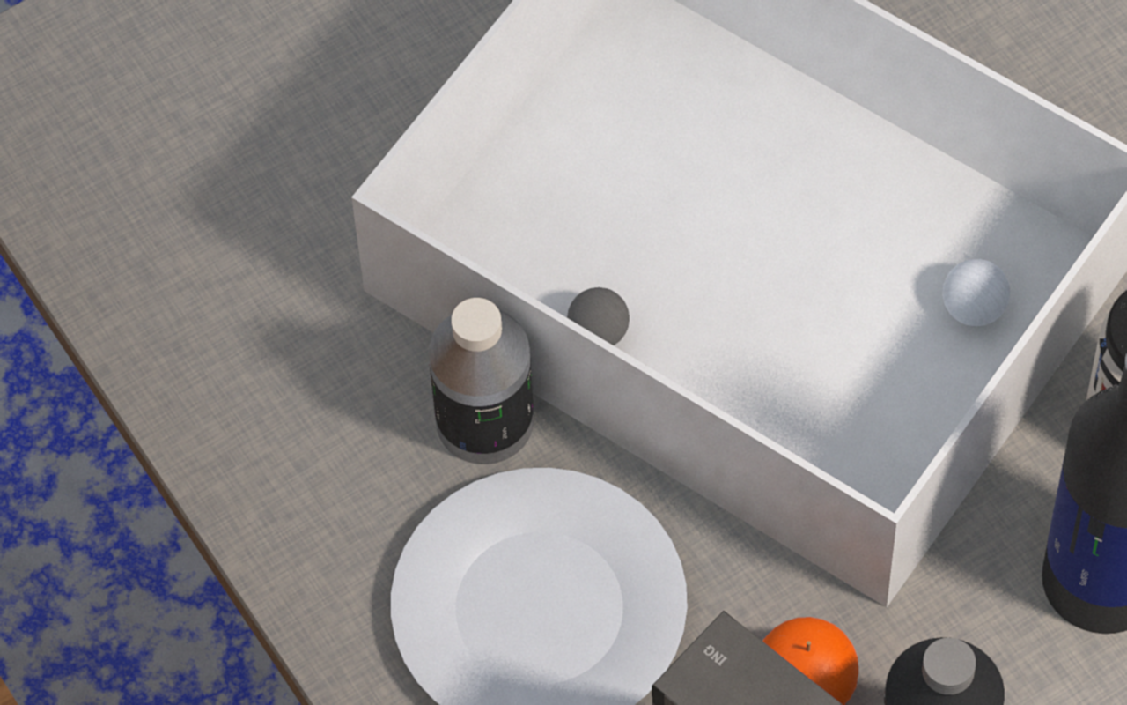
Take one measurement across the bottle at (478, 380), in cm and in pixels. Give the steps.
Actual size ≈ 6.1 cm
Edge pixels: (431, 384), (531, 377)
Size in pixels = √((531 − 431)² + (384 − 377)²) = 100 px
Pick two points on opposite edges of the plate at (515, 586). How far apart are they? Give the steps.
Actual size ≈ 18.2 cm
Edge pixels: (392, 586), (686, 586)
Size in pixels = 686 − 392 = 294 px
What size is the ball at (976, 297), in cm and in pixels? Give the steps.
Actual size ≈ 4.2 cm
Edge pixels: (976, 259), (976, 325)
Size in pixels = 325 − 259 = 66 px
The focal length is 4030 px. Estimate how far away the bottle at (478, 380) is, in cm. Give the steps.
Depth = focal length × actual size ÷ size in pixels = 4030 × 6.1 ÷ 100 = 245.8 cm
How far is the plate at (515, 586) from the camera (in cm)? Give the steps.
Depth = focal length × actual size ÷ size in pixels = 4030 × 18.2 ÷ 294 = 249.5 cm
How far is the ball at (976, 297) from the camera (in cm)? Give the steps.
Depth = focal length × actual size ÷ size in pixels = 4030 × 4.2 ÷ 66 = 256.5 cm
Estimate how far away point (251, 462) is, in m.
2.550
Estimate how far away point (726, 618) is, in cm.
230.3
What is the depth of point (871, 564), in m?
2.457
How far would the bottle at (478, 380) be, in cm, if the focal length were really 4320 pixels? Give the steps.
Depth = focal length × actual size ÷ size in pixels = 4320 × 6.1 ÷ 100 = 263.5 cm
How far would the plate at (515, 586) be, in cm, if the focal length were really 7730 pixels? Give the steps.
Depth = focal length × actual size ÷ size in pixels = 7730 × 18.2 ÷ 294 = 478.5 cm
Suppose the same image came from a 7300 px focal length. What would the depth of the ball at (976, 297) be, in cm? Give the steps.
Depth = focal length × actual size ÷ size in pixels = 7300 × 4.2 ÷ 66 = 464.5 cm
